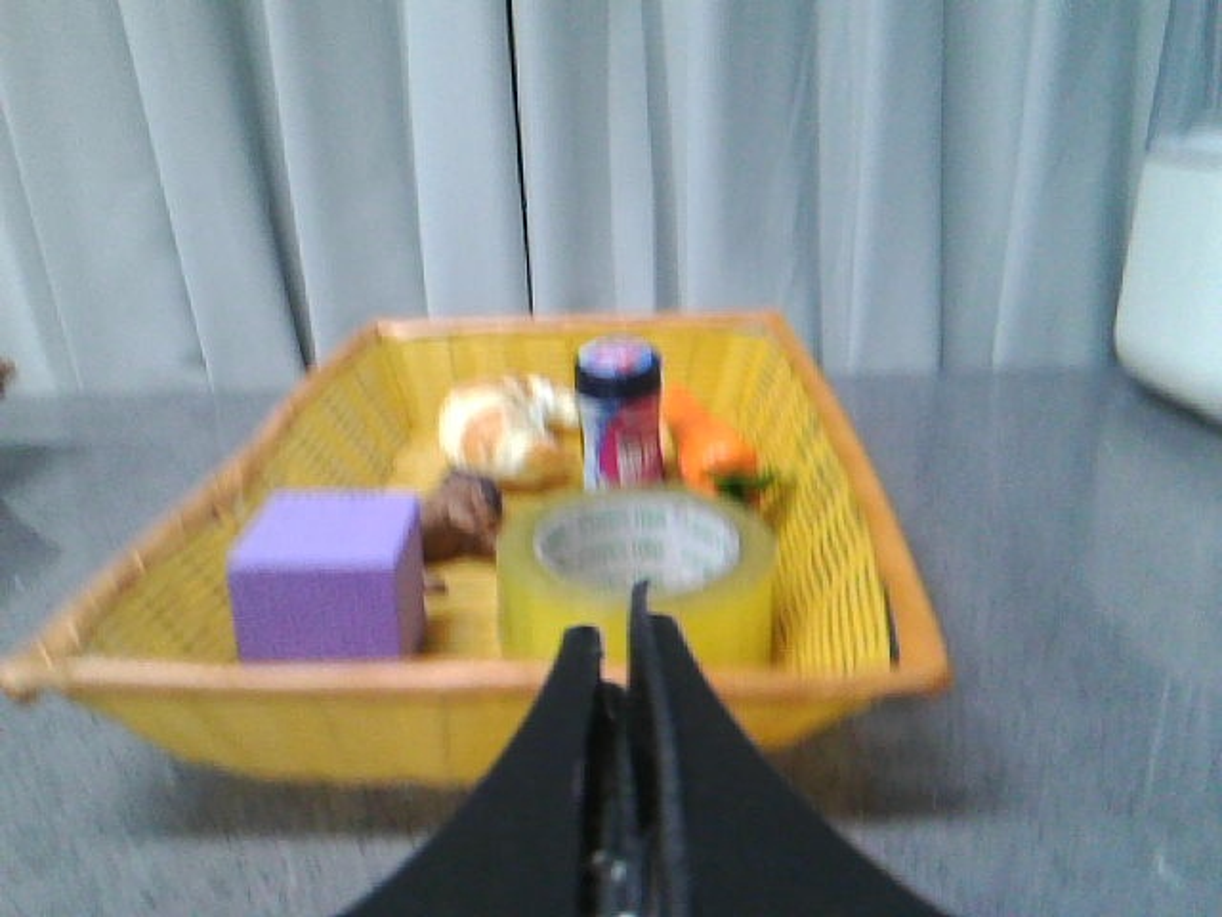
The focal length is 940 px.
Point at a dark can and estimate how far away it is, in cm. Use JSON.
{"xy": [617, 367], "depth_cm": 50.5}
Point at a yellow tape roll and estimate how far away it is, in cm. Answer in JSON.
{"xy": [575, 553], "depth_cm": 40.7}
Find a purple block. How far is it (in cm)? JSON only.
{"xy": [329, 562], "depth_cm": 34.5}
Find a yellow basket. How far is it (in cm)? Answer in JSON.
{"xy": [107, 639], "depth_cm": 32.2}
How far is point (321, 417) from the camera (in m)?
0.541
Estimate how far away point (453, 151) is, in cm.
73.6
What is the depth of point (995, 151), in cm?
72.9
